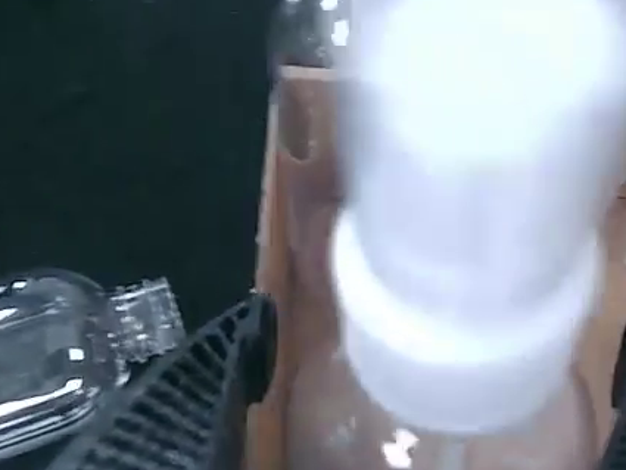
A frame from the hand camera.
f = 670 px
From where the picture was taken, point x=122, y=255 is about 8.1 inches away.
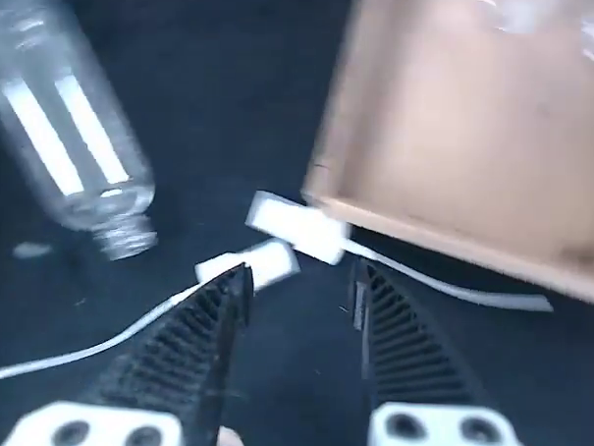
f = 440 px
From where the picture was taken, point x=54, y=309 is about 8.4 inches away.
